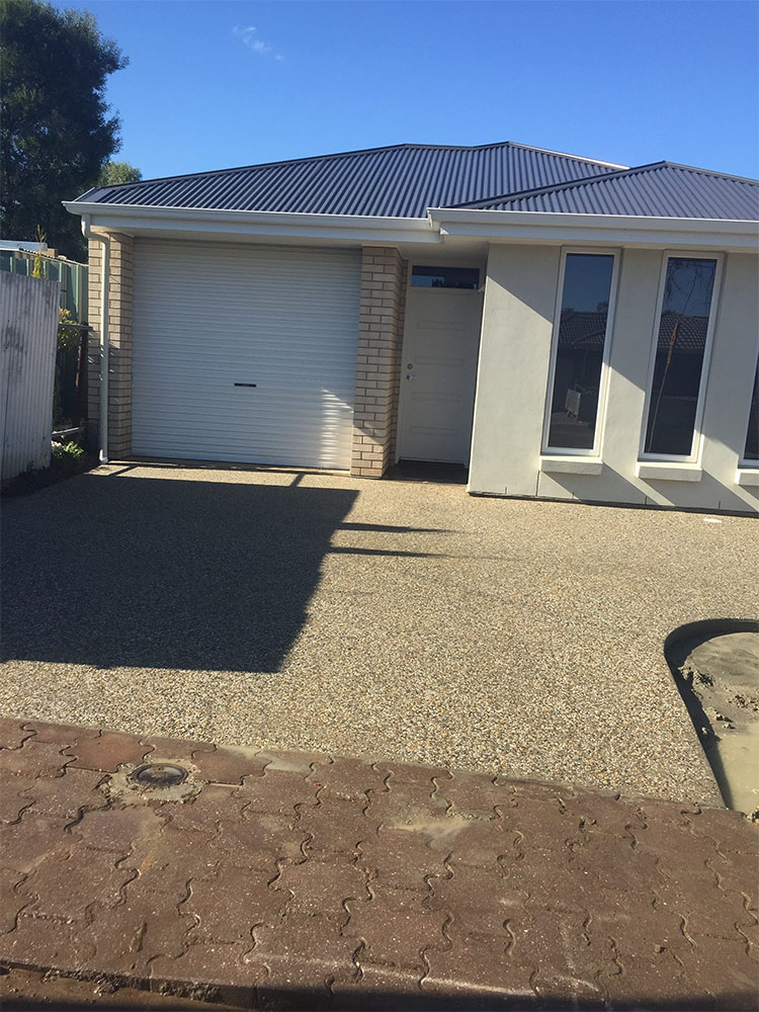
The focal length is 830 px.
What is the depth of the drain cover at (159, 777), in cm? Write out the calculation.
Edge pixels: (129, 776), (188, 776)
Actual size: about 25.3 cm
Size in pixels = 188 - 129 = 59 px
Depth = focal length * actual size / size in pixels = 830 * 25.3 / 59 = 355.9 cm
